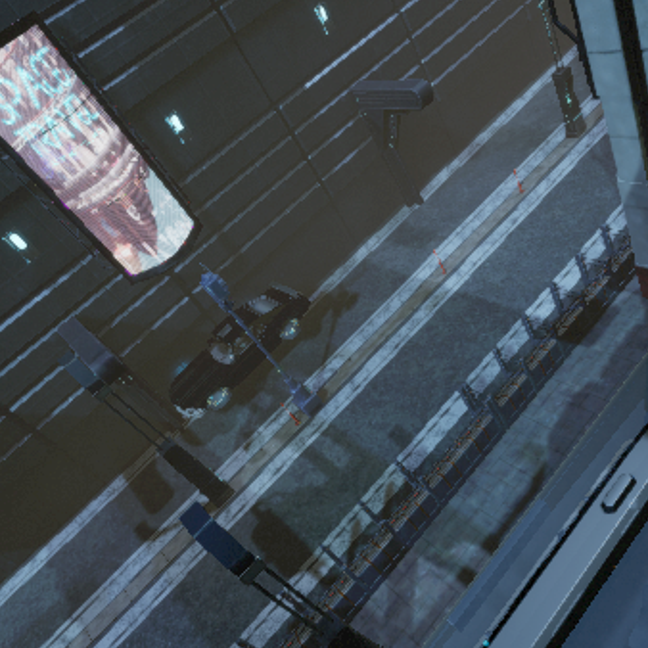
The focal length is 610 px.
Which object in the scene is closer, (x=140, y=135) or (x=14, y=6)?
(x=14, y=6)

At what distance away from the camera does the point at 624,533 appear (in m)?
6.10

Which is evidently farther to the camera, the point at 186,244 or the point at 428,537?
the point at 186,244

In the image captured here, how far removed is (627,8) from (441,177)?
14581 millimetres

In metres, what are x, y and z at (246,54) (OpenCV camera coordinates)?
(-2.21, -8.24, 19.70)

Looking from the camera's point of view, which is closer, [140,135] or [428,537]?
[428,537]

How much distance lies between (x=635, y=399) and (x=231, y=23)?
15559mm

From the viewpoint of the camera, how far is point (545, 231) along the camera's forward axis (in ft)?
61.5

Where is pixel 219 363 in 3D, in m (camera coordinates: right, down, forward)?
(-3.08, 1.26, 19.68)

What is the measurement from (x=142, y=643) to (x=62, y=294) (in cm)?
956

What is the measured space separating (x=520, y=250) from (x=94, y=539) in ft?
51.2

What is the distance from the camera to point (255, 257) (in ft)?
70.3

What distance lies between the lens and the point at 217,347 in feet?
66.9

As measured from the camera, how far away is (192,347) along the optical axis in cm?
2132

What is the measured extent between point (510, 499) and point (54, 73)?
1548cm

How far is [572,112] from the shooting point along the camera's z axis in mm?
21022

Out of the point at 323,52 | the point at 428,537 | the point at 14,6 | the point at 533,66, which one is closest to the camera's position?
the point at 428,537

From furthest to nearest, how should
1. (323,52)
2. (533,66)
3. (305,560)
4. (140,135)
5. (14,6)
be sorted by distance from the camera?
1. (533,66)
2. (323,52)
3. (140,135)
4. (14,6)
5. (305,560)

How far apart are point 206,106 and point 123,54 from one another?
2590 millimetres

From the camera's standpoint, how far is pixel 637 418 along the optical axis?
12.5 meters

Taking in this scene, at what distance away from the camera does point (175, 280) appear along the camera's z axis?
797 inches

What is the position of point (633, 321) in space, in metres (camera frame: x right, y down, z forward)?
(7.82, -0.07, 14.45)

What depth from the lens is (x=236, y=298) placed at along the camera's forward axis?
21.7 metres
